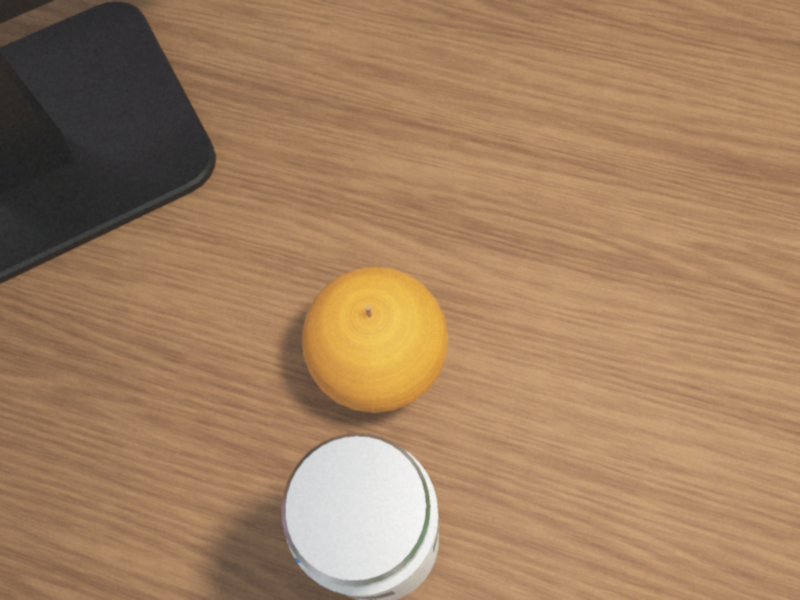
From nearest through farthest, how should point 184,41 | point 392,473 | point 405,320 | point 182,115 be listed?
point 392,473, point 405,320, point 182,115, point 184,41

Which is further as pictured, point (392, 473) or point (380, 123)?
point (380, 123)

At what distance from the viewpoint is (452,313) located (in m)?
0.47

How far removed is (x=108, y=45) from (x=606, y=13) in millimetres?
341

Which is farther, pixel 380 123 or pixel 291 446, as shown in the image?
pixel 380 123

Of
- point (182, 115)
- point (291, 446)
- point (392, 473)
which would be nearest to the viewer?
point (392, 473)

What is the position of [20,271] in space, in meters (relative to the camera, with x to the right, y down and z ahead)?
(-0.232, -0.017, 0.486)

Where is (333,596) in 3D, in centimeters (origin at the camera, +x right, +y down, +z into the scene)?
(-3.4, 15.3, 41.0)

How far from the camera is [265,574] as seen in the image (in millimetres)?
416

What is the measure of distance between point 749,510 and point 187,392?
0.31 meters

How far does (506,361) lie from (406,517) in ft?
0.56

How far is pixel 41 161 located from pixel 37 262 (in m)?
0.06

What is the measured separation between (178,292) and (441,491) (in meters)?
0.20

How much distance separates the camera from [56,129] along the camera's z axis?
1.645 ft

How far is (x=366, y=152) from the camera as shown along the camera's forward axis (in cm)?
51.2

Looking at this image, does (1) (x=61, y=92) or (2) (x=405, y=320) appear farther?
(1) (x=61, y=92)

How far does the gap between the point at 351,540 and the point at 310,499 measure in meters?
0.02

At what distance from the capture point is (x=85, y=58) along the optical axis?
539 millimetres

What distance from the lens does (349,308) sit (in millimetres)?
395

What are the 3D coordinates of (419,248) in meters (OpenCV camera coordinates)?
(0.012, -0.031, 0.484)

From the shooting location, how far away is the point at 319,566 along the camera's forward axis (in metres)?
0.30

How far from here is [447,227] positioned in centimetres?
48.8

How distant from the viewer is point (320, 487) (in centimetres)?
30.7
